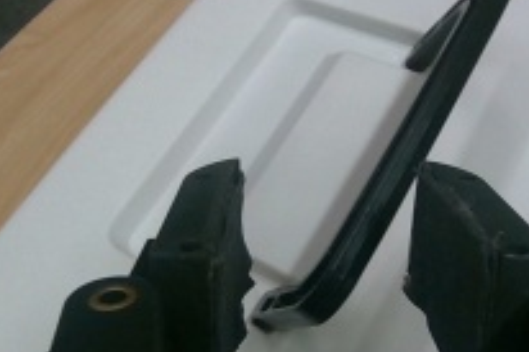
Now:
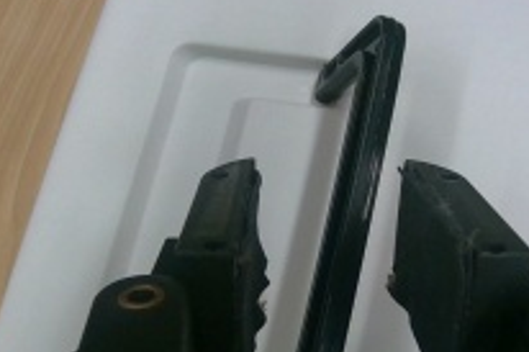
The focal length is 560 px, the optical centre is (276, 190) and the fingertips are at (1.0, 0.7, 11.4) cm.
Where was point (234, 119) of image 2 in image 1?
[321, 70]
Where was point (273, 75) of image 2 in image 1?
[370, 42]
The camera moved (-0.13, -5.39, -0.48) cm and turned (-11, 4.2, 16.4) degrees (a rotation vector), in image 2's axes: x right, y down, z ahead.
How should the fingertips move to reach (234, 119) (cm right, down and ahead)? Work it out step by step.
In image 1: (321, 70)
Lens distortion: small
Without the rotation = (321, 70) rotated by (11, -4.2, -16.4) degrees = (228, -50)
Shift in y = -50 - 119 = -169 px
Pixels from centre = -50 - 190 = -240 px
Depth = (focal length × move down - pixels from centre × move ahead) / shift = (560 × (-5.39) - (-240) × (-0.48)) / (-169) = (-3018.4 - 115.2) / (-169) = -3133.6 / (-169) = 18.5 cm
Right of the camera = (x - centre x) × depth / focal length = (234 - 276) × 18.5 / 560 = -1.4 cm
Down from the camera = (y - centre y) × depth / focal length = (119 - 190) × 18.5 / 560 = -2.3 cm
Offset = (right, down, depth) - fingertips = (-1.4, -2.3, 18.5) - (1.0, 0.7, 11.4) = (-2.4, -3.0, 7.1) cm
If I closed now, would that point be between the fingertips? no
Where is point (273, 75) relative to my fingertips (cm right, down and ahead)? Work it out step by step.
In image 1: (370, 42)
Lens distortion: small
Without the rotation = (370, 42) rotated by (11, -4.2, -16.4) degrees = (270, -95)
Shift in y = -95 - 75 = -170 px
Pixels from centre = -95 - 190 = -285 px
Depth = (focal length × move down - pixels from centre × move ahead) / shift = (560 × (-5.39) - (-285) × (-0.48)) / (-170) = (-3018.4 - 136.8) / (-170) = -3155.2 / (-170) = 18.6 cm
Right of the camera = (x - centre x) × depth / focal length = (273 - 276) × 18.6 / 560 = -0.1 cm
Down from the camera = (y - centre y) × depth / focal length = (75 - 190) × 18.6 / 560 = -3.8 cm
Offset = (right, down, depth) - fingertips = (-0.1, -3.8, 18.6) - (1.0, 0.7, 11.4) = (-1.1, -4.5, 7.2) cm
If I closed now, would that point be between the fingertips? no
